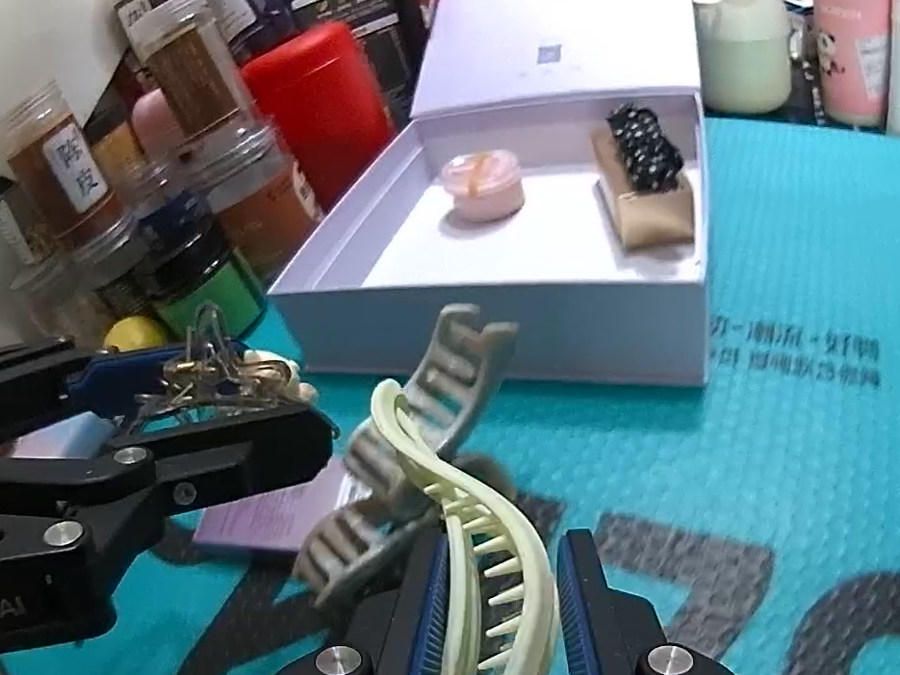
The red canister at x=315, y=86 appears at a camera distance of 38.3 centimeters.
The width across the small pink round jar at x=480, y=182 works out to 4.8 centimeters.
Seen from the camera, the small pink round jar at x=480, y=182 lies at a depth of 37.2 centimeters.
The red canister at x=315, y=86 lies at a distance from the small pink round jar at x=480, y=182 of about 15.4 centimeters.
